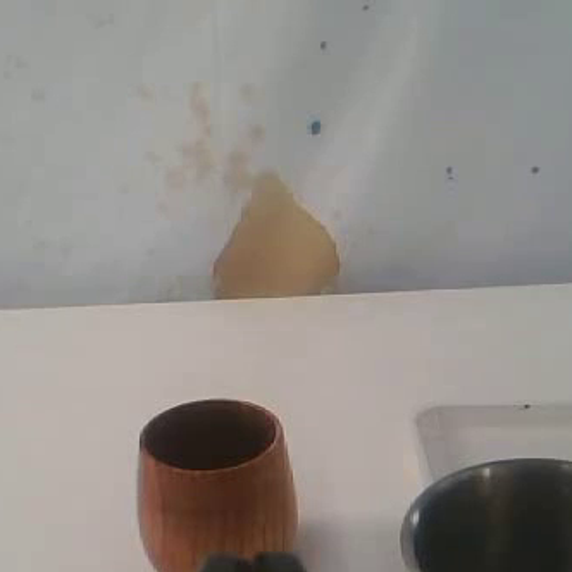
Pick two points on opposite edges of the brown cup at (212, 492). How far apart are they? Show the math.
Physical size ≈ 6.9 cm
Endpoints: (139, 503), (292, 482)
Size in pixels = √((292 - 139)² + (503 - 482)²) = 154 px
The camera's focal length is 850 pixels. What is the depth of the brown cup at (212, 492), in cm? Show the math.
Depth = focal length × physical size / size in pixels = 850 × 6.9 / 154 = 38.1 cm
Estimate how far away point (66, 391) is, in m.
0.592
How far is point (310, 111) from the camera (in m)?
0.647
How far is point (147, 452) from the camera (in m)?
0.368
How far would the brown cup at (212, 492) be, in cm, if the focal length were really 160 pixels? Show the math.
Depth = focal length × physical size / size in pixels = 160 × 6.9 / 154 = 7.2 cm
